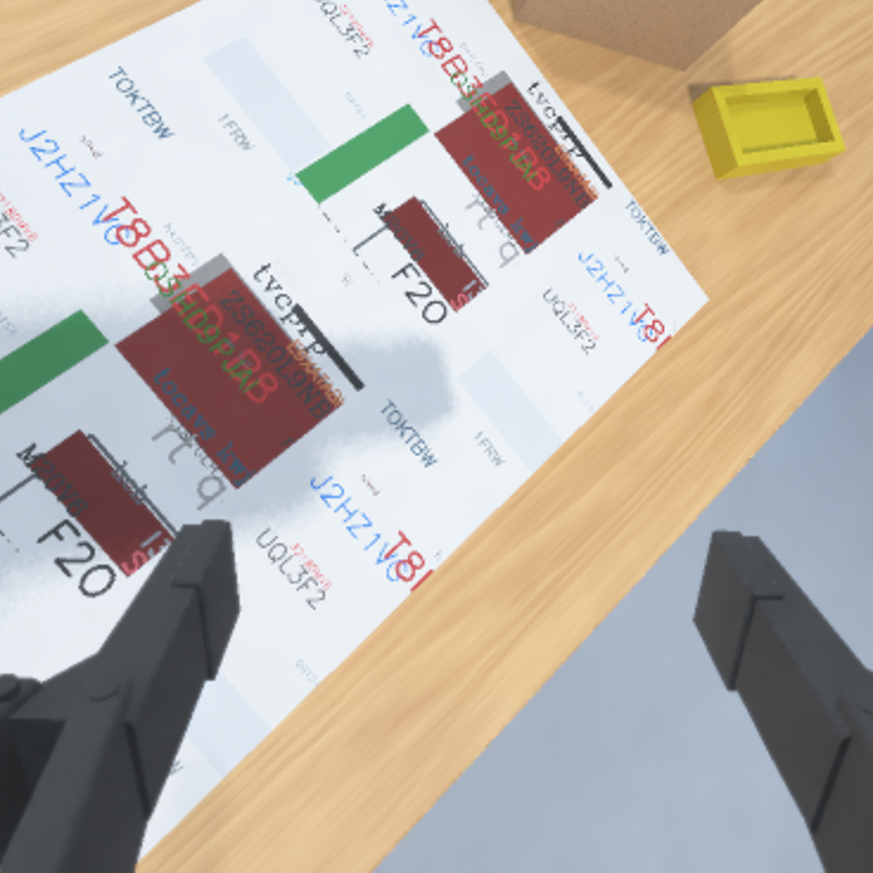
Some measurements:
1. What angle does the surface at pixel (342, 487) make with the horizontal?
0 degrees.
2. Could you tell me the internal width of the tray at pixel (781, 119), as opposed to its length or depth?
2.7 cm.
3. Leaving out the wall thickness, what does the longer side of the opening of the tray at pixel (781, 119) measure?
6.0 cm.
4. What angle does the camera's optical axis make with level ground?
68 degrees.
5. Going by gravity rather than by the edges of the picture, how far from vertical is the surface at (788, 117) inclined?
90 degrees.
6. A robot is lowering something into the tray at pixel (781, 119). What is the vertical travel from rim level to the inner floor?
0.8 cm.
